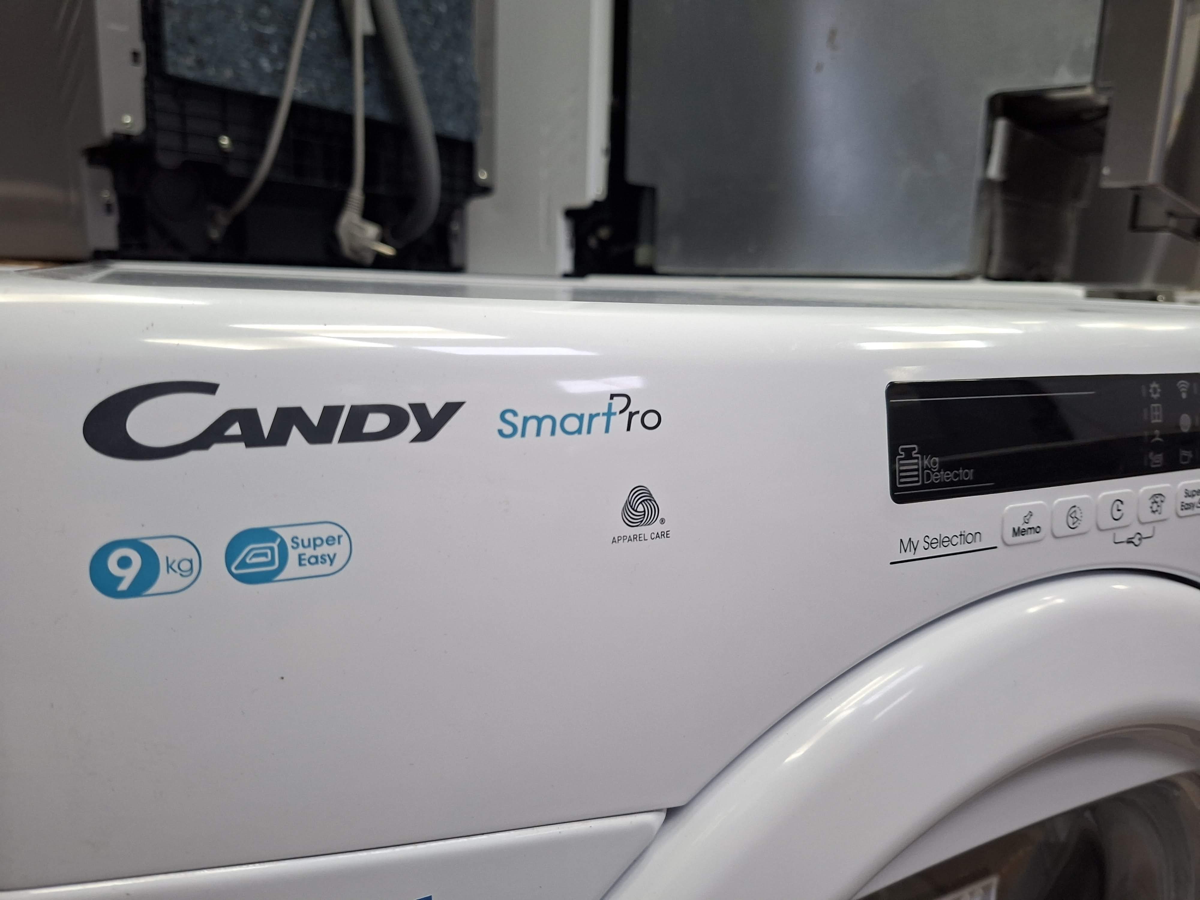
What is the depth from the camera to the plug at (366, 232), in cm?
70.0
